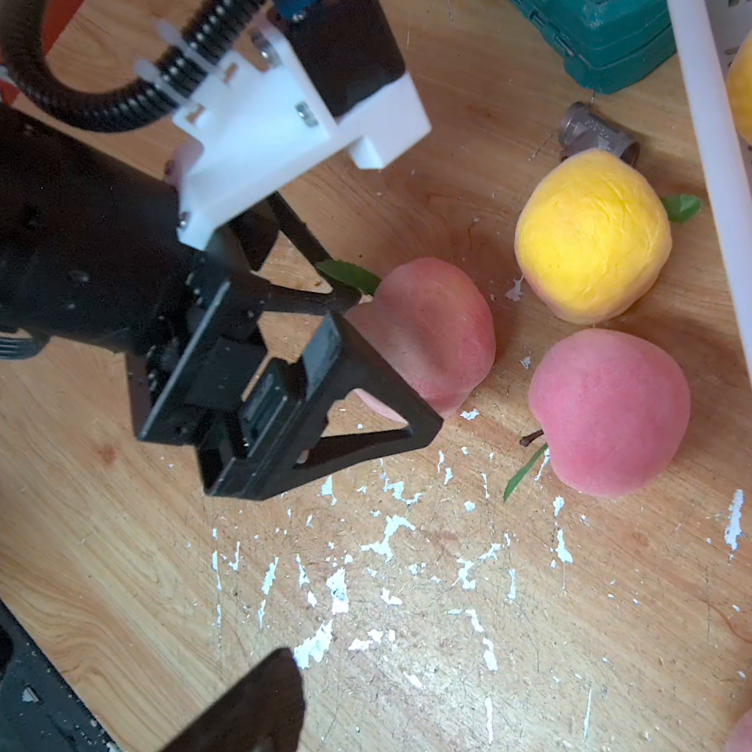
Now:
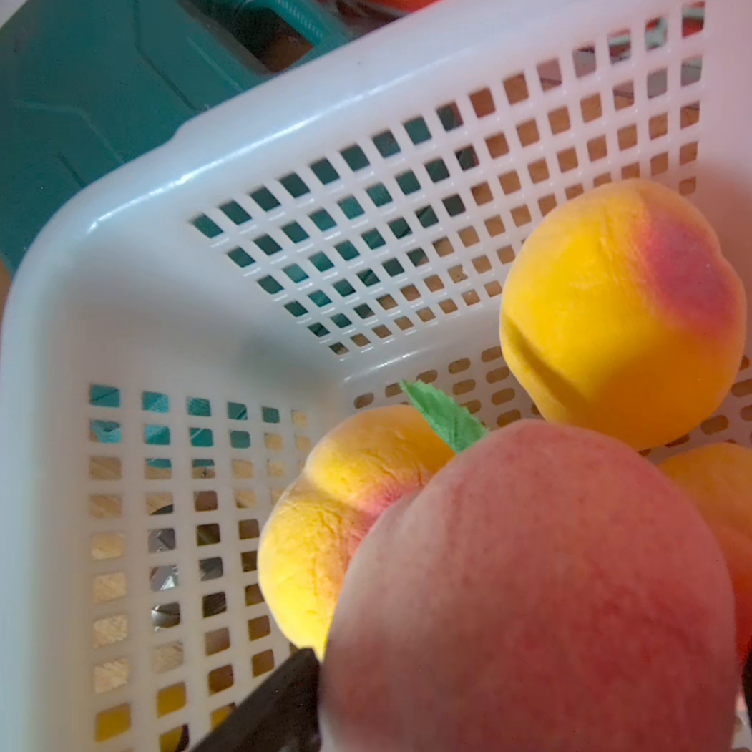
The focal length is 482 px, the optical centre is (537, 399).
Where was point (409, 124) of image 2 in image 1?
out of view
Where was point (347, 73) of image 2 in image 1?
out of view
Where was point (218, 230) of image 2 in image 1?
out of view
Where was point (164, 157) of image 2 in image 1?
out of view
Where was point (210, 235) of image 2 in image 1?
out of view
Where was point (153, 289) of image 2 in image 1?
out of view
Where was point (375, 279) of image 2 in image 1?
out of view
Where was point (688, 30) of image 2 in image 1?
out of view
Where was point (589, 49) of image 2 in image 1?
out of view
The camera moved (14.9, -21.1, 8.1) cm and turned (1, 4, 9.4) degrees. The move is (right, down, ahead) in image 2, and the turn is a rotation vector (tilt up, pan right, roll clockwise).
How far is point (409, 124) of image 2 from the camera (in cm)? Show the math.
Same point in image 1: out of view, so can't triangulate
Depth ≈ 14.9 cm
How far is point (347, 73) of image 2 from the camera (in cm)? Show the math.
Same point in image 1: out of view, so can't triangulate
Depth ≈ 13.3 cm
